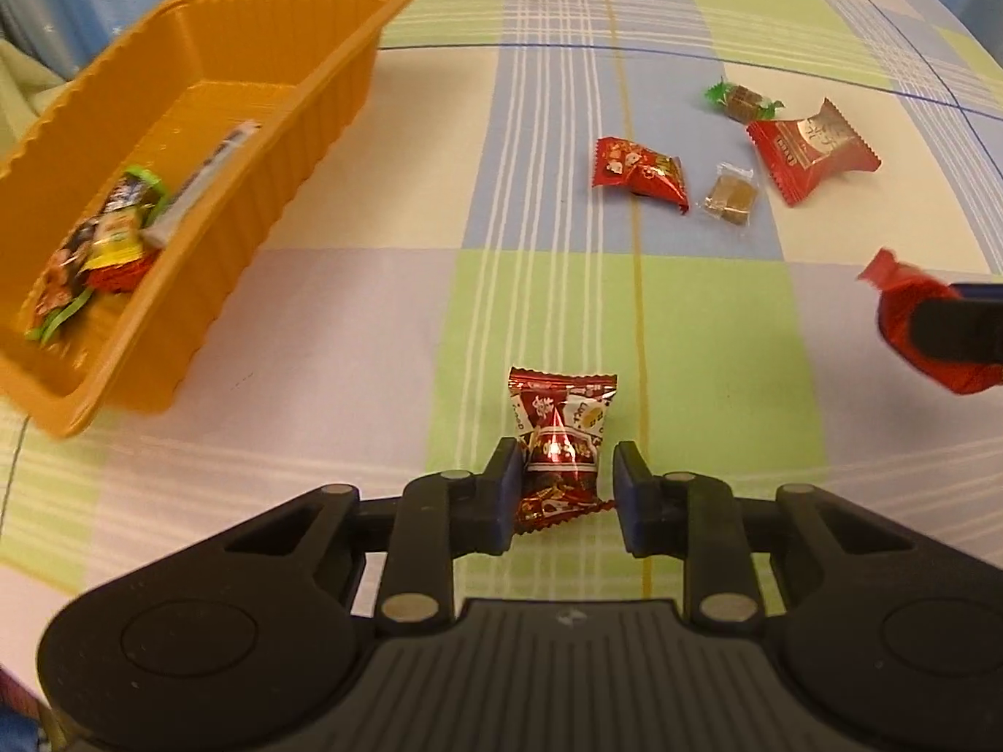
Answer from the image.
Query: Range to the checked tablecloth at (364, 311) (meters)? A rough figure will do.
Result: Close to 0.21 m.
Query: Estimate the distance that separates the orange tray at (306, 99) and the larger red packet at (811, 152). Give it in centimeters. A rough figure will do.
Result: Around 24 cm, point to point.
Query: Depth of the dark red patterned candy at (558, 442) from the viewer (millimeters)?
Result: It's 155 mm away.
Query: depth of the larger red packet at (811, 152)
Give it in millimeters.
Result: Estimated at 250 mm.
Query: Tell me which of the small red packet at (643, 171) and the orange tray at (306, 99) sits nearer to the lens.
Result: The orange tray, it seems.
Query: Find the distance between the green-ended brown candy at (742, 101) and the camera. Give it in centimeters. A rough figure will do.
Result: About 28 cm.
